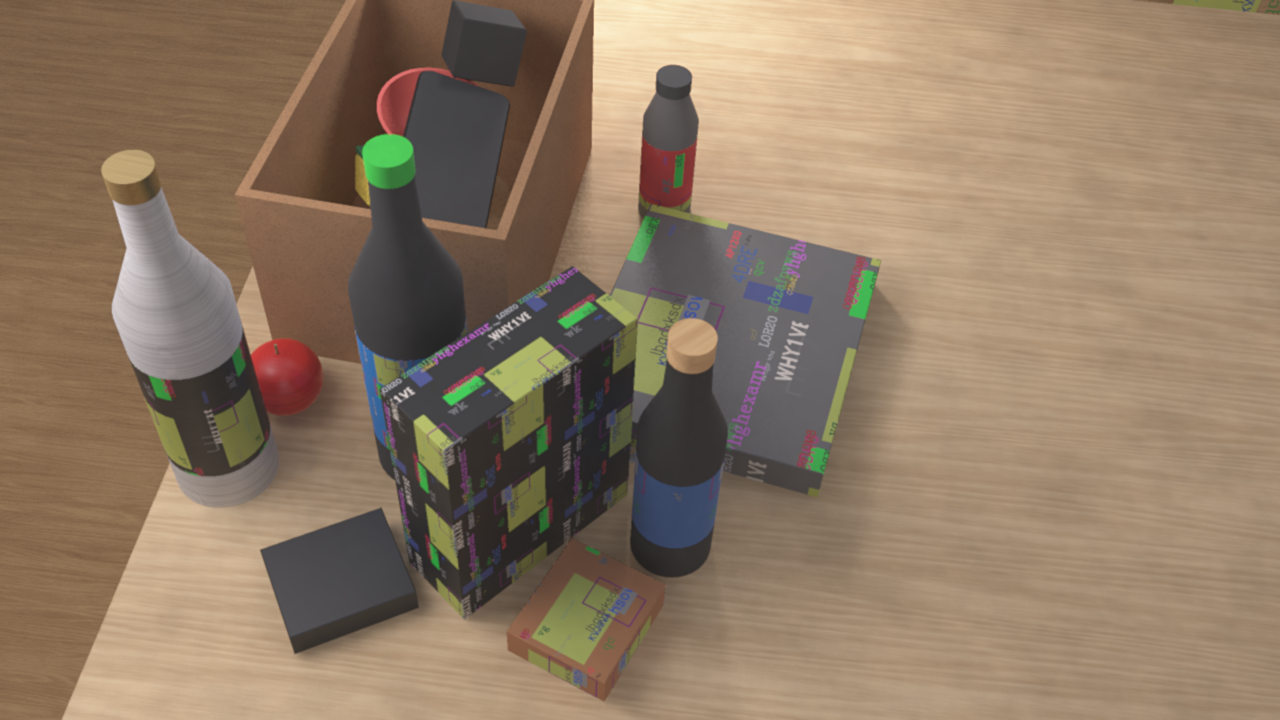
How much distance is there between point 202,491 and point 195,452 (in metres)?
0.05

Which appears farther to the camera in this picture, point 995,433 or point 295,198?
point 995,433

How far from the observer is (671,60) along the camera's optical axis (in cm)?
135.5

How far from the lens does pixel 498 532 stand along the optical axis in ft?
2.93

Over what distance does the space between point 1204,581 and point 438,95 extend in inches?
27.28

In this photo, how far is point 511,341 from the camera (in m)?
0.84

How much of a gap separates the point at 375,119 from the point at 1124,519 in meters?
0.73

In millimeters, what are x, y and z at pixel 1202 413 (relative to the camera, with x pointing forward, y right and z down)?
(1085, 458, 44)

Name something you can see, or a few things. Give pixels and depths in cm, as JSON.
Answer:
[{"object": "block", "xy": [483, 43], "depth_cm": 108.0}, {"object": "bottle", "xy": [679, 458], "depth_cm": 85.6}]

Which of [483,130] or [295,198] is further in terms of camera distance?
[483,130]

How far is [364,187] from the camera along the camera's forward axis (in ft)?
3.52

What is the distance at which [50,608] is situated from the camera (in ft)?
5.57

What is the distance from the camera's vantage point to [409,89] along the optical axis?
1095 millimetres

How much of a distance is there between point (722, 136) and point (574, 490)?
0.48 m

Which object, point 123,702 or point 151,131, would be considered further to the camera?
point 151,131

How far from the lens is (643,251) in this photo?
1.13 m

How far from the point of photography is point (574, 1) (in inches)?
44.48

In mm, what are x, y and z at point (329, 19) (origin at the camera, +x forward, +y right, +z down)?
(2516, -586, -643)
